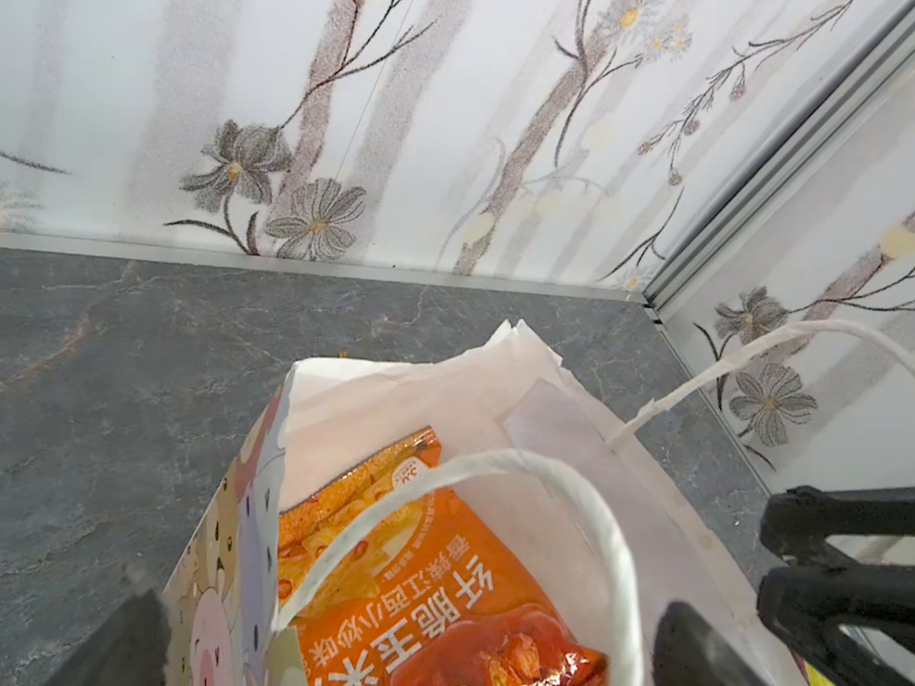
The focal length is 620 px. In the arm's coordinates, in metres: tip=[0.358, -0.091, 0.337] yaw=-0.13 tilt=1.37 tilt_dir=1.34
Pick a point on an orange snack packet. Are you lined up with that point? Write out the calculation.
Orange snack packet: pixel (455, 680)
Where the gripper would land if it went straight down: below the picture
Error right in the picture ~ 0.083 m
Error up in the picture ~ 0.044 m
Picture right, in the arm's axes = (cos(yaw), sin(yaw)) = (cos(-0.13), sin(-0.13)) = (0.992, -0.130)
Picture up, in the arm's axes = (-sin(yaw), cos(yaw)) = (0.130, 0.992)
Move = error right * picture right + error up * picture up = 0.083 * (0.992, -0.130) + 0.044 * (0.130, 0.992) = (0.088, 0.033) m
New position = tip + move = (0.358, -0.091) + (0.088, 0.033) = (0.446, -0.058) m
Length of the move = sqrt(0.088**2 + 0.033**2) = 0.094 m
Lined up (within 0.02 m)? 0.094 >= 0.02, so no
